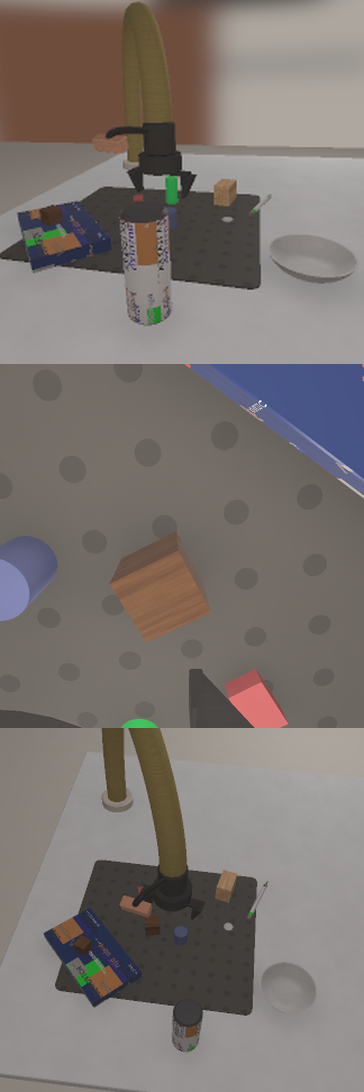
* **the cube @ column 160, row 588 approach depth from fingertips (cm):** 1.6
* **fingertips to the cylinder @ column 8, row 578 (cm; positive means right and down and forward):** (-2.9, -4.4, 1.5)
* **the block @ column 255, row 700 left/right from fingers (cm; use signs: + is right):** 9.0
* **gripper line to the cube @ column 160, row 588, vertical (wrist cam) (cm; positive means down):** -3.9
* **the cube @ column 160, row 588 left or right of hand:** right
